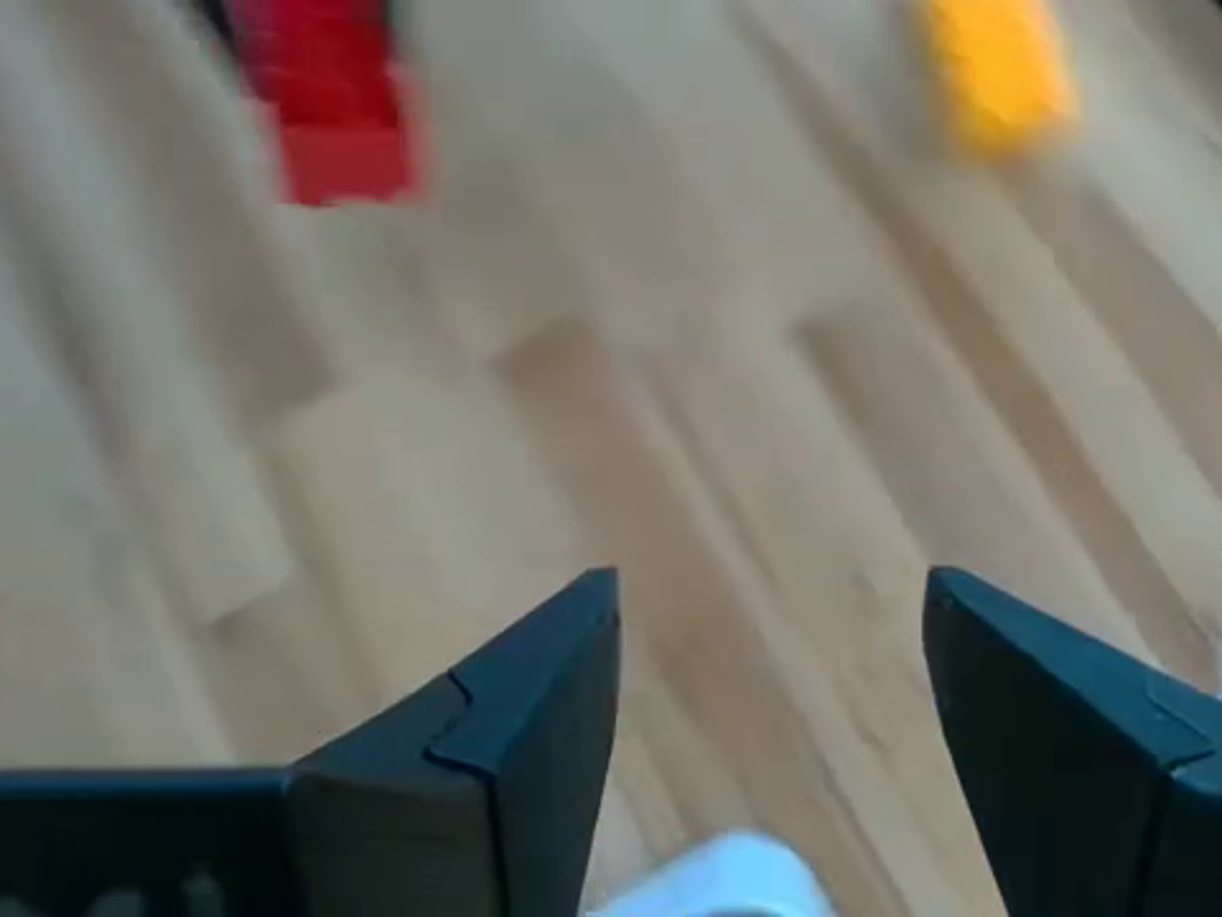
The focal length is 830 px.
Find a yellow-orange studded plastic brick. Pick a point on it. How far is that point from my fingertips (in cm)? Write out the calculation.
Where the fingertips would meet: pixel (782, 601), depth ≈ 10.9 cm
Yellow-orange studded plastic brick: pixel (996, 42), depth ≈ 25.8 cm
Forward = object depth - fingertip depth = 25.8 - 10.9 = 14.9 cm
Right of the fingertips ≈ 8.2 cm
Down from the fingertips ≈ -15.0 cm
Total distance = √(forward² + right² + down²) = √(14.9² + 8.2² + (-15.0)²) = 22.7 cm
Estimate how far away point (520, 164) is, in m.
0.287
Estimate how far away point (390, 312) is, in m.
0.282
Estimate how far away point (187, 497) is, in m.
0.277
